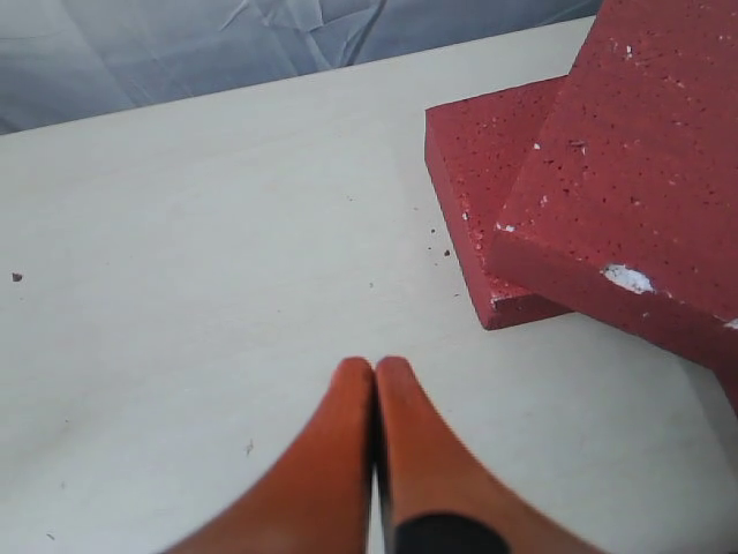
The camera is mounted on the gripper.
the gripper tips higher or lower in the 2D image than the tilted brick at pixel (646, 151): lower
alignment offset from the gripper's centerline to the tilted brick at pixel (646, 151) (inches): 4.5 to the right, 1.1 up
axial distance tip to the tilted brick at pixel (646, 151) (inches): 5.3
